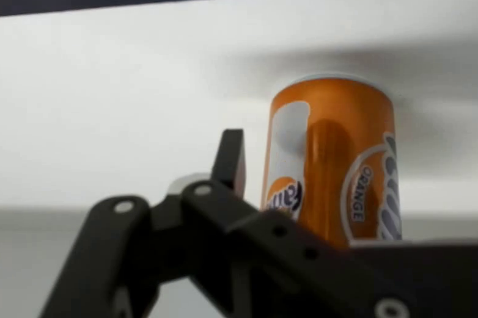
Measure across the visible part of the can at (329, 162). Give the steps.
True size ≈ 5.4 cm
Opposite edges: (265, 166), (396, 159)
Size in pixels = √((396 − 265)² + (166 − 159)²) = 131 px
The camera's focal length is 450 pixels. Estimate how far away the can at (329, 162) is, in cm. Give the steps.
Distance = focal length × true size ÷ size in pixels = 450 × 5.4 ÷ 131 = 18.5 cm
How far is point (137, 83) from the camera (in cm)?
21.2
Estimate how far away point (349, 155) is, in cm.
17.0
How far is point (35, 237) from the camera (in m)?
0.471
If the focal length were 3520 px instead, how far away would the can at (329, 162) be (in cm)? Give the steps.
Distance = focal length × true size ÷ size in pixels = 3520 × 5.4 ÷ 131 = 145.1 cm
